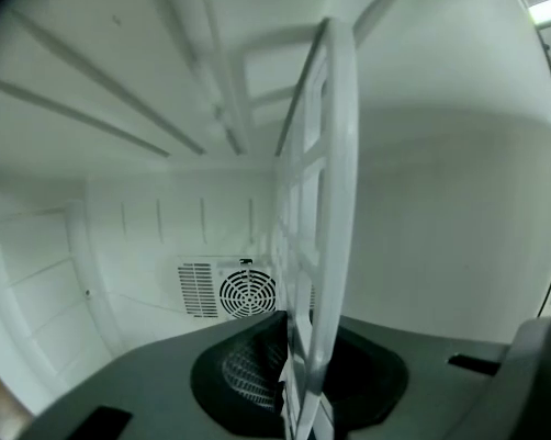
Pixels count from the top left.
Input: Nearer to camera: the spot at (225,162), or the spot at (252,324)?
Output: spot at (252,324)
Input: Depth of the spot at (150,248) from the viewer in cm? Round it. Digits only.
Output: 20
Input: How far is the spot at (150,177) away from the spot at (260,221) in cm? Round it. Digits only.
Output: 15
